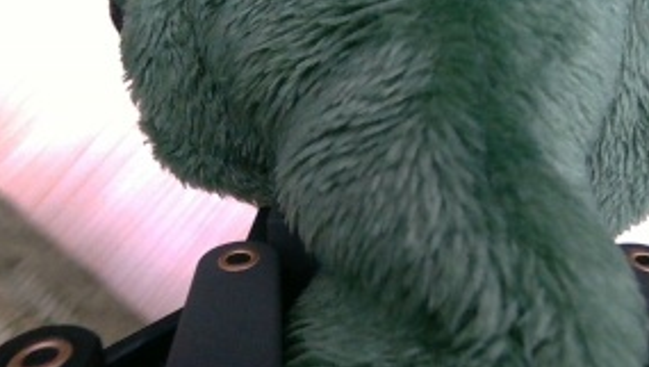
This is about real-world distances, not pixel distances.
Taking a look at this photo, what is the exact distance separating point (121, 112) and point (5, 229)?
0.080 metres

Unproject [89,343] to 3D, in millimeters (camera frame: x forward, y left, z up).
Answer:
(70, 31, -21)

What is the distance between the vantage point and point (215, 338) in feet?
0.221

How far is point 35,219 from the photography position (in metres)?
0.262

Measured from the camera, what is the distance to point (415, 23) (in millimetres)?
68

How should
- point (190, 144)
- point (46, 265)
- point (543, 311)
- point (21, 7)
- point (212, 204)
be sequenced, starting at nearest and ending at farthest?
1. point (543, 311)
2. point (190, 144)
3. point (46, 265)
4. point (212, 204)
5. point (21, 7)

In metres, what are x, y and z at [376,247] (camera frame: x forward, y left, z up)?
(0.066, -0.007, -0.008)

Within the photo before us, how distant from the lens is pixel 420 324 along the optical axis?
0.206 feet

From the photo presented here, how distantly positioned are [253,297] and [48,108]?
10.02 inches

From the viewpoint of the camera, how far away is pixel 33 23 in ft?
0.970

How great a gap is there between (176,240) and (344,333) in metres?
0.207

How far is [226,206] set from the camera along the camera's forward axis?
265mm

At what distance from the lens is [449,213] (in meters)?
0.062

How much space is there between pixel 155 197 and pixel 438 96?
8.90 inches

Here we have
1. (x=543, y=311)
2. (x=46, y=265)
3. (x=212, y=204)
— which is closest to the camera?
(x=543, y=311)

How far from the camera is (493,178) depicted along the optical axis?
6.3 centimetres

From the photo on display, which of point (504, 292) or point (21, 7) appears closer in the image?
point (504, 292)

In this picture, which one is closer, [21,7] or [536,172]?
[536,172]

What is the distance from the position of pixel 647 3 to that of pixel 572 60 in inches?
0.84

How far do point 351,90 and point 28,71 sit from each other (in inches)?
10.98

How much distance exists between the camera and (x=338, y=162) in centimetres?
6.9

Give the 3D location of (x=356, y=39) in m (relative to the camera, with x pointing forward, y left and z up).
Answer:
(0.071, -0.005, 0.021)

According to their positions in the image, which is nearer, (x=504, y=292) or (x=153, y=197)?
(x=504, y=292)
